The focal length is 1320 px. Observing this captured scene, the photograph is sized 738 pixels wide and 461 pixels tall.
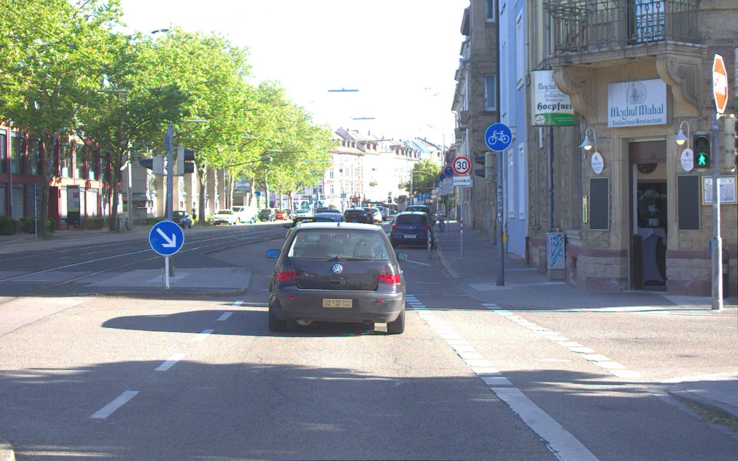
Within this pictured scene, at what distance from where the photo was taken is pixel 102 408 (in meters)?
10.0

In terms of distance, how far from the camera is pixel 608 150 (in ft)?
80.1

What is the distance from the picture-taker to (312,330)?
1570 centimetres

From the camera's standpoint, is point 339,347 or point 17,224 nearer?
point 339,347

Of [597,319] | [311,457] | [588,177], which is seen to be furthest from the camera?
[588,177]

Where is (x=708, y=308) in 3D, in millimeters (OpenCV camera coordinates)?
(5533, 1329, 21311)

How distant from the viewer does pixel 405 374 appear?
12.6 meters

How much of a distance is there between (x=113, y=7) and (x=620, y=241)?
168 feet

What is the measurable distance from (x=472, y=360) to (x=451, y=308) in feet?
25.6

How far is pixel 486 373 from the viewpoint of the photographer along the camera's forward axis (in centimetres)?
1273

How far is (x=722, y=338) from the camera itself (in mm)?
16392

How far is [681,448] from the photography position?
28.7 feet

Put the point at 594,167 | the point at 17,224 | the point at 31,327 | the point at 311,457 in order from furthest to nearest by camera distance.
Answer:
1. the point at 17,224
2. the point at 594,167
3. the point at 31,327
4. the point at 311,457

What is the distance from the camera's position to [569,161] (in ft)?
101

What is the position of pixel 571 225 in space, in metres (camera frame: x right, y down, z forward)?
(4.79, -0.01, 30.84)

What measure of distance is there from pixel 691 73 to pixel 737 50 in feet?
3.28

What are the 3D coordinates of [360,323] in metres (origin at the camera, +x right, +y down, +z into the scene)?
(-0.07, 1.14, 15.45)

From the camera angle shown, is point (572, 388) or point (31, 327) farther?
point (31, 327)

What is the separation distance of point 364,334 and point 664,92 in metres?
9.33

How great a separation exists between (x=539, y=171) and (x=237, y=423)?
90.9 ft

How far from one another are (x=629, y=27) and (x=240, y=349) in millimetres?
12335

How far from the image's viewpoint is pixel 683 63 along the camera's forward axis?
72.5 feet

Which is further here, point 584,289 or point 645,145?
point 584,289
